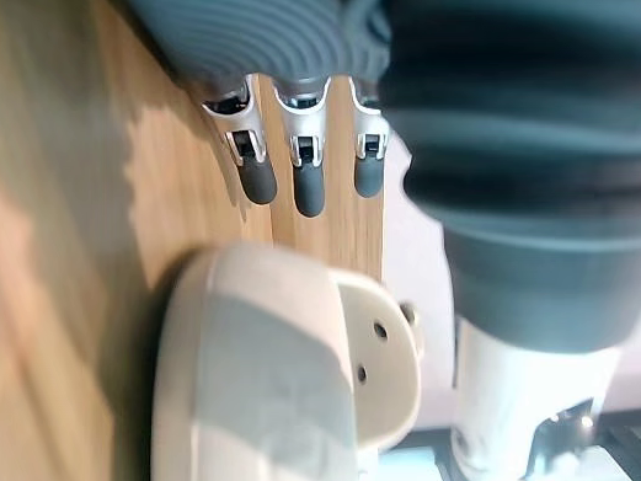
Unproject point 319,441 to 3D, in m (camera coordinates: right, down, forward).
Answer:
(0.000, 0.031, 0.055)

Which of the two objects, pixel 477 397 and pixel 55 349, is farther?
pixel 477 397

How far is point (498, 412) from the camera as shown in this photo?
63mm

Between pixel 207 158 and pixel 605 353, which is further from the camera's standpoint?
pixel 207 158

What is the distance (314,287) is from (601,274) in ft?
0.193

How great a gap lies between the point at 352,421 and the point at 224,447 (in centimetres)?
2.3

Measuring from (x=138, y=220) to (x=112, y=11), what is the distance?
0.028 m

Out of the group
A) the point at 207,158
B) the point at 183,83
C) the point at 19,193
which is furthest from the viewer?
the point at 207,158

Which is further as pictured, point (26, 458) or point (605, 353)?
point (605, 353)

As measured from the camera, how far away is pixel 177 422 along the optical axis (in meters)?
0.050

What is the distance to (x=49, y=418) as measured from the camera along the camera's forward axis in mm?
32

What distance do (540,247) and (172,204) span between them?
0.077 metres

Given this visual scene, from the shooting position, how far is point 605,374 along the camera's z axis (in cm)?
5.9

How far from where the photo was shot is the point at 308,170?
6.24 inches

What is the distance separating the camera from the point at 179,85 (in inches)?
3.24

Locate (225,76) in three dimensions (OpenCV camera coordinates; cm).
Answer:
(-1.9, -3.3, 7.8)

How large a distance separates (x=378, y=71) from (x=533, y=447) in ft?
0.236

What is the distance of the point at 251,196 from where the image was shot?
14.8 centimetres

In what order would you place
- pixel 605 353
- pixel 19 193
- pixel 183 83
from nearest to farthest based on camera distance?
pixel 19 193 → pixel 605 353 → pixel 183 83

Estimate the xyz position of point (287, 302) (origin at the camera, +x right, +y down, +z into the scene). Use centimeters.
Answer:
(-0.7, 1.2, 7.2)

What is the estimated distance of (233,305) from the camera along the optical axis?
61 millimetres

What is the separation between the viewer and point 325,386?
0.063 m
